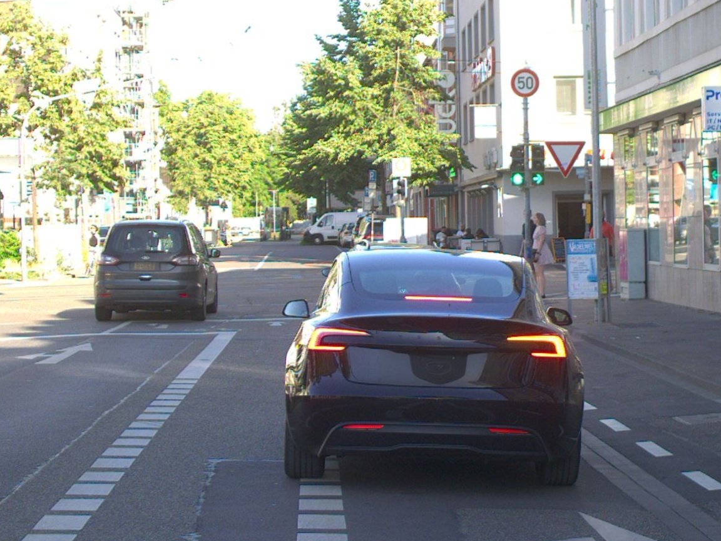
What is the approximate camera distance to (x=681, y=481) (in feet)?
45.0

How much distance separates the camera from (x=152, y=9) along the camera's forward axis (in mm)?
39217

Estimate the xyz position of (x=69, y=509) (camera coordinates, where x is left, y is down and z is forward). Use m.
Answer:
(1.65, 1.35, 12.26)

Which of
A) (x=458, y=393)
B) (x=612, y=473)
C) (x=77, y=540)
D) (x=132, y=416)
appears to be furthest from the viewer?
(x=132, y=416)

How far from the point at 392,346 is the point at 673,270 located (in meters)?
28.2

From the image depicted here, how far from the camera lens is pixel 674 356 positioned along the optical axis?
24.7 meters

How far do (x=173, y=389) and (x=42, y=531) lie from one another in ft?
34.3

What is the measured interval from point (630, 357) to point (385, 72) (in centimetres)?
5123

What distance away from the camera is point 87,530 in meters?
11.3

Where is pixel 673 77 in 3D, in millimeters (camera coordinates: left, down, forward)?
(-5624, -3432, 38364)

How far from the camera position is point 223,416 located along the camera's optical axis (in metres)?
18.6

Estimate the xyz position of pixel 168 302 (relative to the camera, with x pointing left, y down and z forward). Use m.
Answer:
(3.16, 0.52, 35.29)

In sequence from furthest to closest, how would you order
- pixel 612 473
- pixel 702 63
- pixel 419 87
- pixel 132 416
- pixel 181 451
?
pixel 419 87 > pixel 702 63 > pixel 132 416 > pixel 181 451 > pixel 612 473

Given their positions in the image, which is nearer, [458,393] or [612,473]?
[458,393]

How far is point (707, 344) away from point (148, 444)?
506 inches

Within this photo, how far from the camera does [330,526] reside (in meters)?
11.5

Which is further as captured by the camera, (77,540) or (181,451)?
(181,451)

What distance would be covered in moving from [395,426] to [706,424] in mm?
5728

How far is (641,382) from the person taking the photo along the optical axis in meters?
22.0

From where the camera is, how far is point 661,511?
12.5m

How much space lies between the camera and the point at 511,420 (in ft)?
40.1

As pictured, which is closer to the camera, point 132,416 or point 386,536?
point 386,536

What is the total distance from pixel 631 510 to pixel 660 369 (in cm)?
1120
